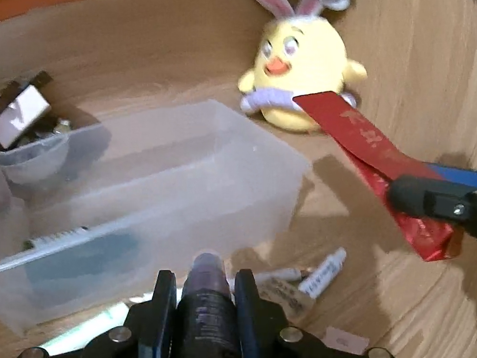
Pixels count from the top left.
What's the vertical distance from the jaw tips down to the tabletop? 3.1 inches
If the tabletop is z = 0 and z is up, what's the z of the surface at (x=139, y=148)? 1.5 inches
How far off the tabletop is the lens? 7.5 inches
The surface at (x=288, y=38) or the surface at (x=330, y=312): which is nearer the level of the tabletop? The surface at (x=330, y=312)
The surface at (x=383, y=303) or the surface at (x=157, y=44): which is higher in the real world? The surface at (x=157, y=44)
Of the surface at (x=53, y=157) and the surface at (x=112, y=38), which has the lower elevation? The surface at (x=53, y=157)
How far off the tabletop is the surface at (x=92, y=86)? 3.5 inches
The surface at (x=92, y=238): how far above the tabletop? 2.9 inches
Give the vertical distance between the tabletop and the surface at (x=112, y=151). 1.7 inches
